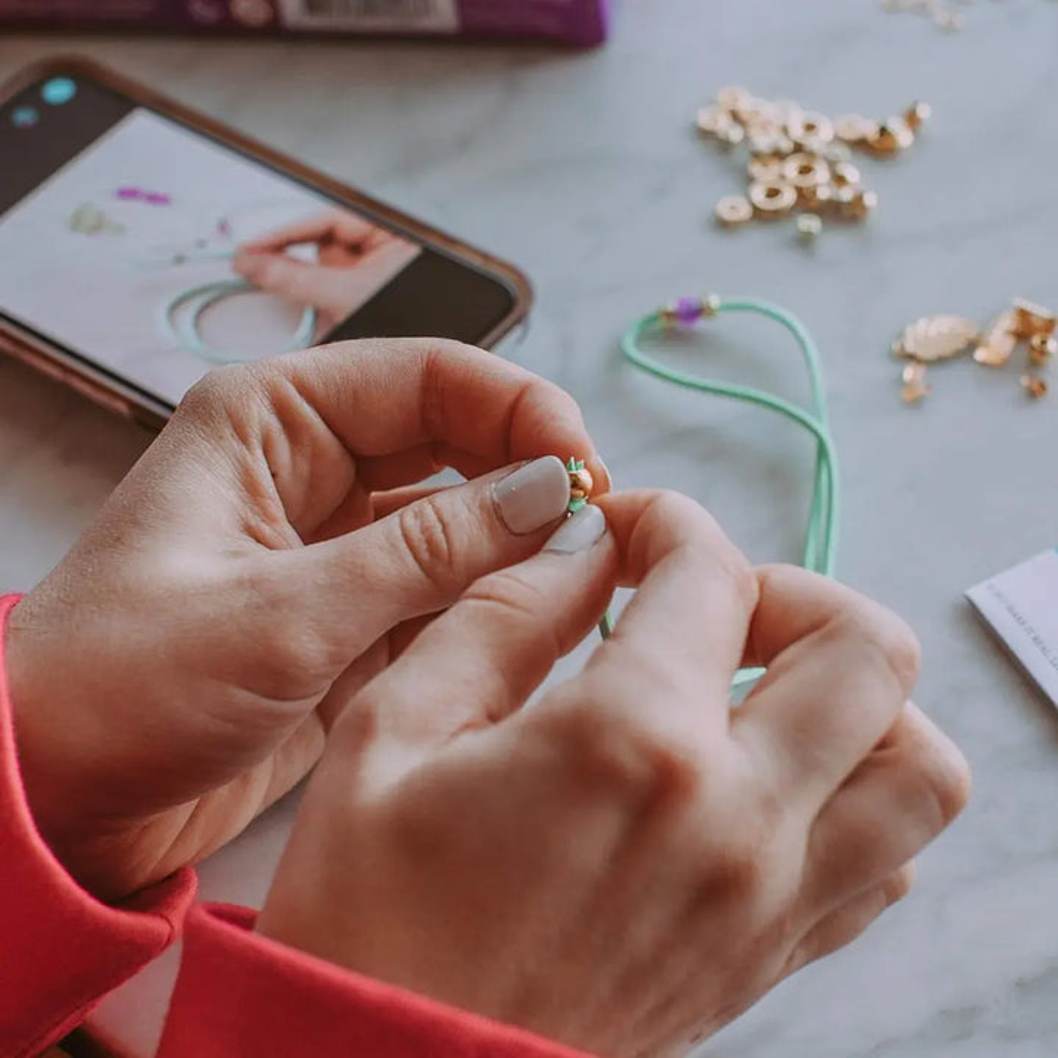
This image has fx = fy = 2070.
Q1. How wide does the hand have to open to take the gold charm @ [936, 338]? (in centimetres) No need to be exact.
A1. 1 cm

Q2. What is the longest dimension of the gold charm @ [936, 338]?
Options: 2 cm | 4 cm
A2. 2 cm

Q3. How much distance separates the camera from the gold charm @ [936, 338]?
Options: 94 cm | 50 cm
A3. 50 cm

